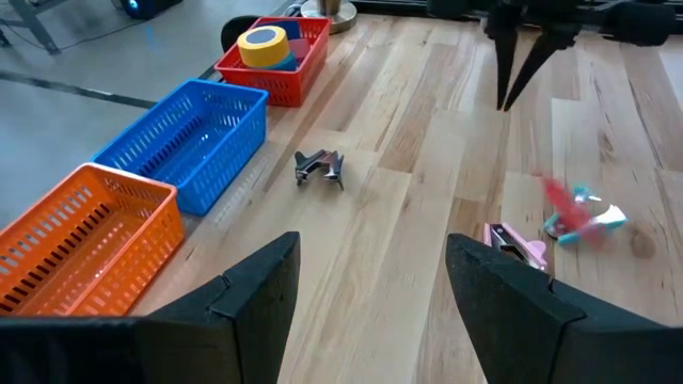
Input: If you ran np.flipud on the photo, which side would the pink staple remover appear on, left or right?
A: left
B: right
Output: B
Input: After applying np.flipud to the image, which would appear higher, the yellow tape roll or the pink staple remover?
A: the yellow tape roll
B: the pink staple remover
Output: B
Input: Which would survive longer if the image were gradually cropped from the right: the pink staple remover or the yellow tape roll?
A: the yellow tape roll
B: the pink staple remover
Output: A
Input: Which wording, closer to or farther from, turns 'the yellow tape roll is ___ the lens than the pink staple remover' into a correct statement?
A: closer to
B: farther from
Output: B
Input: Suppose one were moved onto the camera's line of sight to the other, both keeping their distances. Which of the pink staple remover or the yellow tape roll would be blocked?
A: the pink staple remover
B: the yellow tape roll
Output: B
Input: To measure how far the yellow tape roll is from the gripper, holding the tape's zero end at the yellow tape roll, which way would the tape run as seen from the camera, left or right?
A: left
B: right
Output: B
